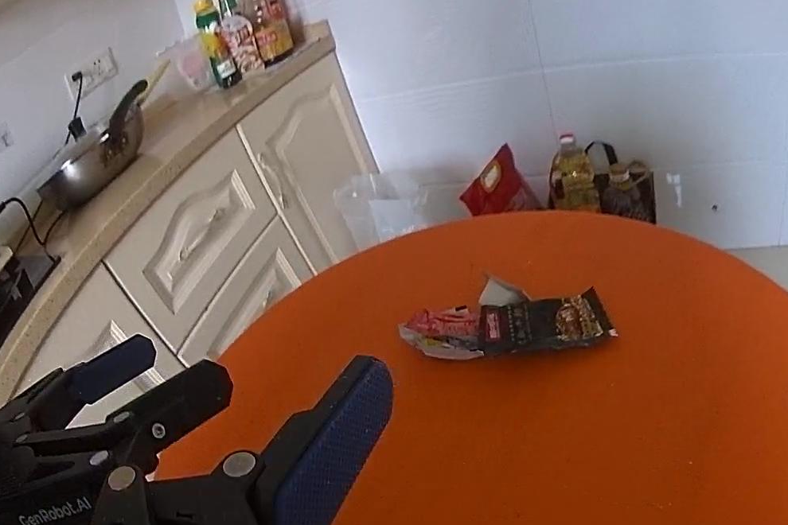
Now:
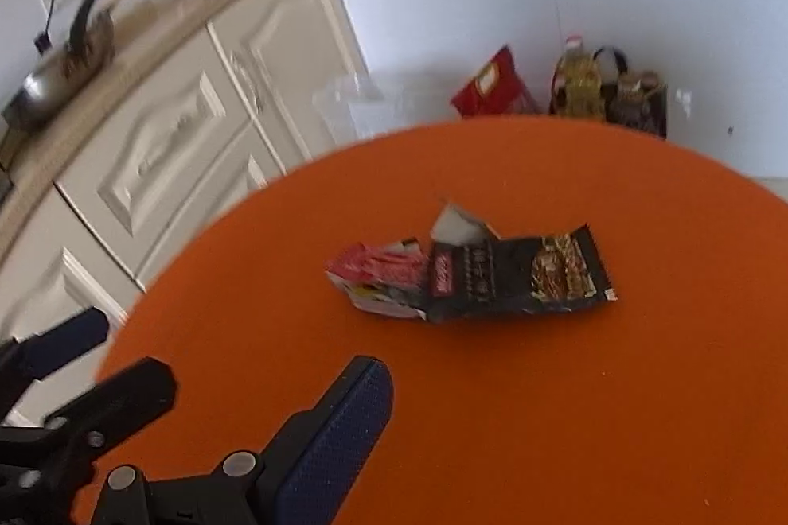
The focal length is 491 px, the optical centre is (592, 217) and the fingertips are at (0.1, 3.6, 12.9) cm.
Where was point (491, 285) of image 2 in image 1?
[527, 332]
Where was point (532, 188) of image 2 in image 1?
[550, 264]
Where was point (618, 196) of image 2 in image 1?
[618, 266]
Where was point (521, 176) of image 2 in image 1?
[541, 256]
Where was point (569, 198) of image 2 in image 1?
[579, 270]
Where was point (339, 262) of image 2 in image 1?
[411, 322]
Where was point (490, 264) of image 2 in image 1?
[526, 318]
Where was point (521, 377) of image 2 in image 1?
[554, 392]
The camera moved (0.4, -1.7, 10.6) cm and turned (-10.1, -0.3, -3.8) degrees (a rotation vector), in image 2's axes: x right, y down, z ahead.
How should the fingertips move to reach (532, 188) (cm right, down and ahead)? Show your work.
Match in image 1: (550, 264)
Lens distortion: small
Corrected for the turn = (550, 264) rotated by (10.1, 0.3, 3.8) degrees = (552, 174)
Shift in x = 552 − 532 = 20 px
Pixels from centre = 552 − 592 = -40 px
Depth = (focal length × move right − pixels from centre × move ahead) / shift = (491 × 0.4 − (-40) × 10.6) / 20 = (196.4 − (-424)) / 20 = 620.4 / 20 = 31.0 cm
Right of the camera = (x − centre x) × depth / focal length = (532 − 592) × 31.0 / 491 = -3.8 cm
Down from the camera = (y − centre y) × depth / focal length = (188 − 217) × 31.0 / 491 = -1.8 cm
Offset = (right, down, depth) − fingertips = (-3.8, -1.8, 31.0) − (0.1, 3.6, 12.9) = (-3.9, -5.4, 18.1) cm
Would the fingertips close on that exact spot? no
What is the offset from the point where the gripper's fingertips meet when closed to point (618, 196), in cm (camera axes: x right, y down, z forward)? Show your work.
Match in image 1: (618, 266)
Lens distortion: small
Corrected for the turn = (618, 266) rotated by (10.1, 0.3, 3.8) degrees = (620, 181)
Shift in y = 181 − 196 = -15 px
Pixels from centre = 181 − 217 = -36 px
Depth = (focal length × move down − pixels from centre × move ahead) / shift = (491 × (-1.7) − (-36) × 10.6) / (-15) = (-834.7 − (-381.6)) / (-15) = -453.1 / (-15) = 30.2 cm
Right of the camera = (x − centre x) × depth / focal length = (618 − 592) × 30.2 / 491 = 1.6 cm
Down from the camera = (y − centre y) × depth / focal length = (196 − 217) × 30.2 / 491 = -1.3 cm
Offset = (right, down, depth) − fingertips = (1.6, -1.3, 30.2) − (0.1, 3.6, 12.9) = (1.5, -4.9, 17.3) cm
Would the fingertips close on that exact spot? no
